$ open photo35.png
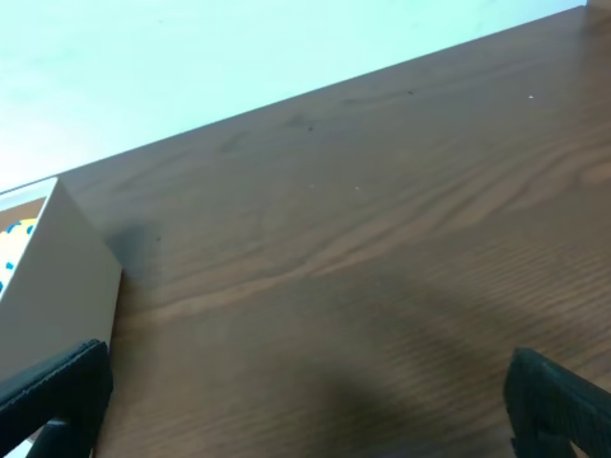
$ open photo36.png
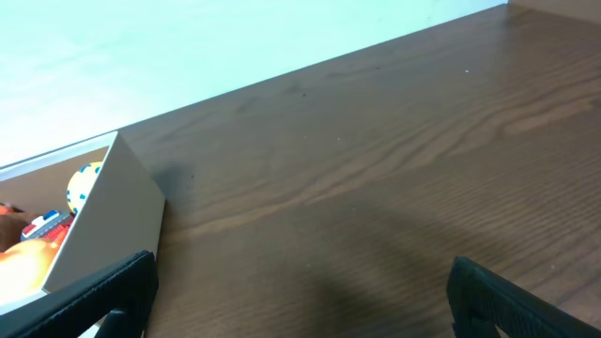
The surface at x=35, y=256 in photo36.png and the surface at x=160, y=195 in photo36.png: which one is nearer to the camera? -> Comparing how far the surface at x=35, y=256 in photo36.png and the surface at x=160, y=195 in photo36.png are from the camera, the nearer is the surface at x=35, y=256 in photo36.png.
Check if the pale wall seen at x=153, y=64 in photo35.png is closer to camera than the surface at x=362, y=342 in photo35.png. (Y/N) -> N.
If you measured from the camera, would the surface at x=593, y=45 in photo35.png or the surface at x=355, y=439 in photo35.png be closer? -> Between the surface at x=593, y=45 in photo35.png and the surface at x=355, y=439 in photo35.png, the one that comes first in depth is the surface at x=355, y=439 in photo35.png.
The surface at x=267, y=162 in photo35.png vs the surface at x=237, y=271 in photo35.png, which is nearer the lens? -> Comparing the surface at x=267, y=162 in photo35.png and the surface at x=237, y=271 in photo35.png, the smaller distance from the camera belongs to the surface at x=237, y=271 in photo35.png.
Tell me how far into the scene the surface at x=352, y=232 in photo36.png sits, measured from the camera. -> The surface at x=352, y=232 in photo36.png has a depth from the camera of 27.4 centimetres.
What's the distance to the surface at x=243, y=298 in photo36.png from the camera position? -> The camera sees the surface at x=243, y=298 in photo36.png at a depth of 25.1 centimetres.
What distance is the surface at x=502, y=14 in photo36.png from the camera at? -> The distance from the camera to the surface at x=502, y=14 in photo36.png comes out to 55.3 centimetres.
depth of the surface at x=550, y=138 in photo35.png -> Along the camera's viewing axis, the surface at x=550, y=138 in photo35.png is 37.4 centimetres out.
